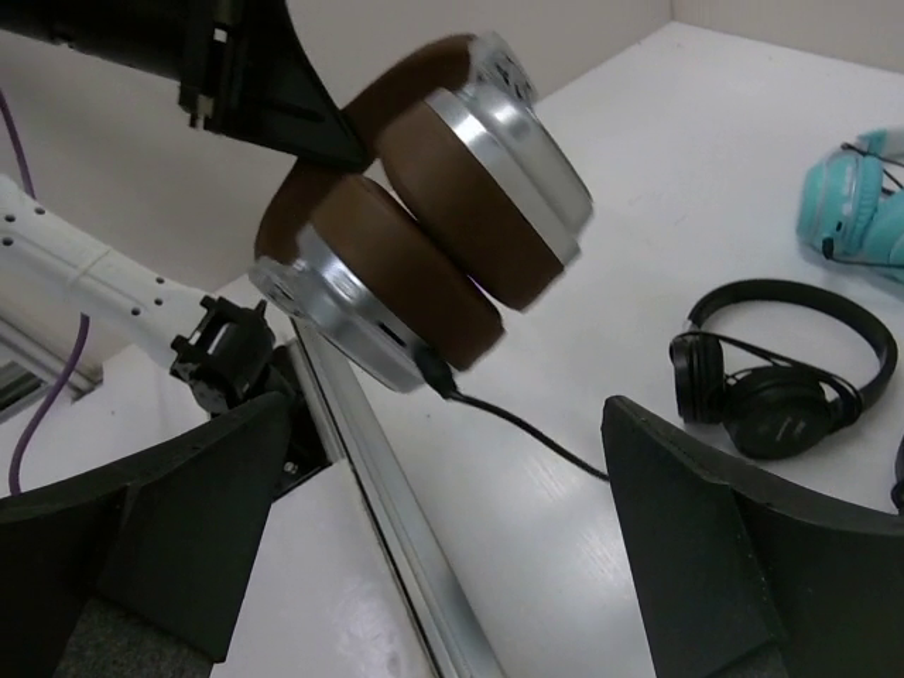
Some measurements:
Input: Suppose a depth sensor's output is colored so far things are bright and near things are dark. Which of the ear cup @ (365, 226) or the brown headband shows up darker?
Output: the ear cup
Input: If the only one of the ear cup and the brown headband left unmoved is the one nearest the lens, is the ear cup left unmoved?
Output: yes
